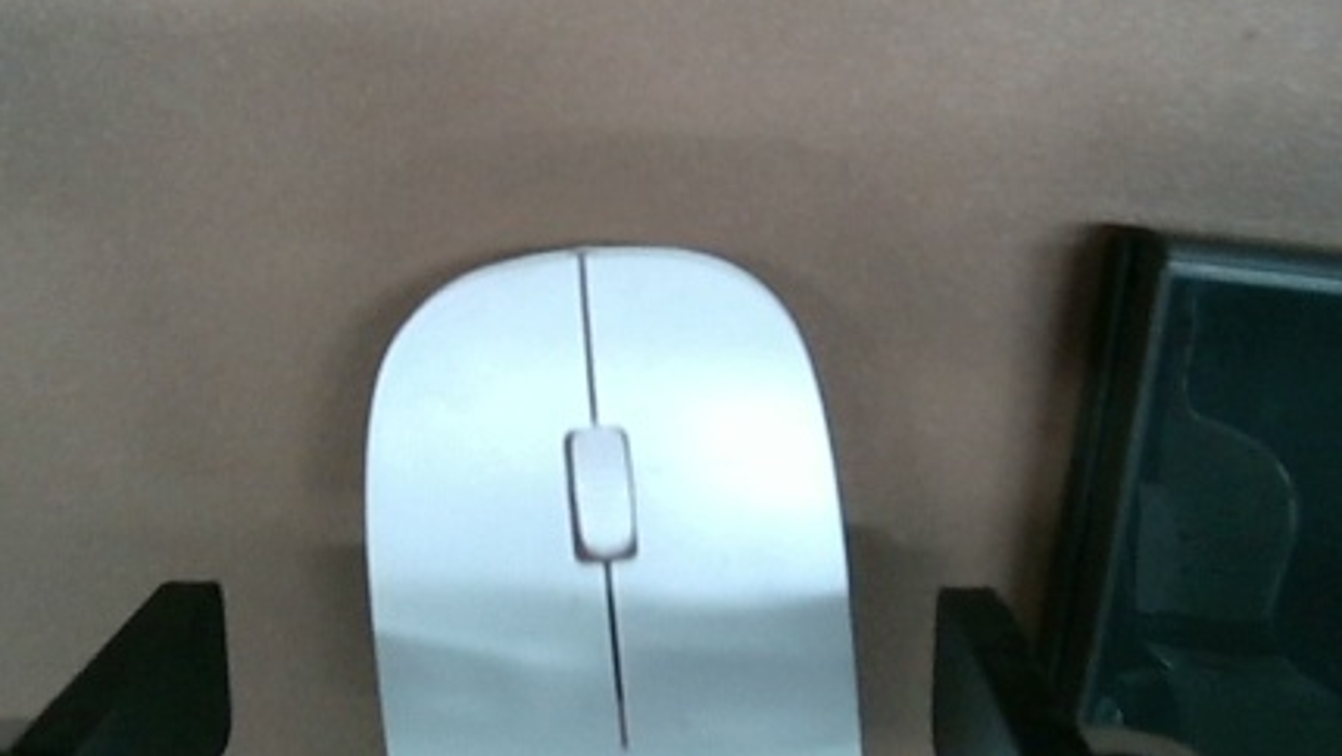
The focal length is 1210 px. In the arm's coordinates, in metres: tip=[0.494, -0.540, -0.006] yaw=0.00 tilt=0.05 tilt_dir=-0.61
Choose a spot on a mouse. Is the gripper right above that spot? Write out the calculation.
Mouse: at (610, 570)
Where the gripper would land: (583, 680)
Error right in the picture ≈ 0.005 m
Error up in the picture ≈ 0.023 m
Picture right, in the arm's axes = (cos(yaw), sin(yaw)) = (cos(0.00), sin(0.00)) = (1.000, 0.000)
Picture up, in the arm's axes = (-sin(yaw), cos(yaw)) = (0.000, 1.000)
Move = error right × picture right + error up × picture up = 0.005 × (1.000, 0.000) + 0.023 × (0.000, 1.000) = (0.005, 0.023) m
Target = tip + move = (0.494, -0.540) + (0.005, 0.023) = (0.499, -0.517) m
Distance to move = √(0.005² + 0.023²) = 0.024 m
Lined up (within 0.02 m)? 0.024 ≥ 0.02, so no
